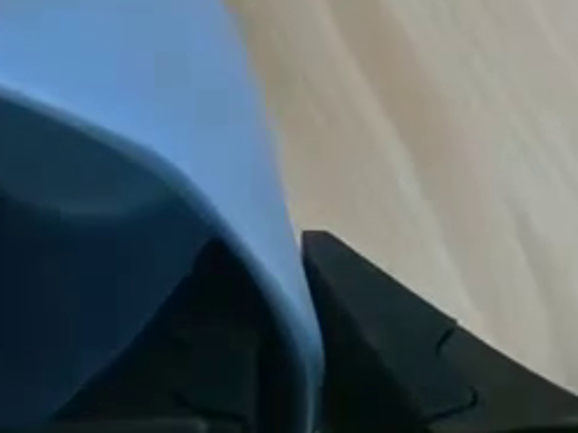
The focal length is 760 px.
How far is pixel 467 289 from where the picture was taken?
198 mm

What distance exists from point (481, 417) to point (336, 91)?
0.13 meters

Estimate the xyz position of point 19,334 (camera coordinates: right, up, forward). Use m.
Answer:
(-0.048, -0.021, 0.133)

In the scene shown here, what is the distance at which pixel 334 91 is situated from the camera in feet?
0.59

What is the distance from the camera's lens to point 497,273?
0.648 ft

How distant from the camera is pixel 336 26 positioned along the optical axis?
0.18 meters

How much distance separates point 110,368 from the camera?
6.8cm

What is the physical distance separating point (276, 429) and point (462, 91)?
119mm

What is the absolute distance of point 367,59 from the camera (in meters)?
0.18

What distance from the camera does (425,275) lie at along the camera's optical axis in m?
0.20

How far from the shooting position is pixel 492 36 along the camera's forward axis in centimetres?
18.0

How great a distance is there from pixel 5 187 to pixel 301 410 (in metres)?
0.10

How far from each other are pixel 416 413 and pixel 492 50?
136 mm

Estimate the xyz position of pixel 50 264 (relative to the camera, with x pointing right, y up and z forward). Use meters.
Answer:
(-0.047, -0.009, 0.149)

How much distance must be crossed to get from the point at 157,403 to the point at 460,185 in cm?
13.9

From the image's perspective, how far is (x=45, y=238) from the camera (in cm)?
15.4

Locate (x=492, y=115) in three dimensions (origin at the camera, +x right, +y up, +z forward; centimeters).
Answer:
(4.8, 2.5, 18.6)
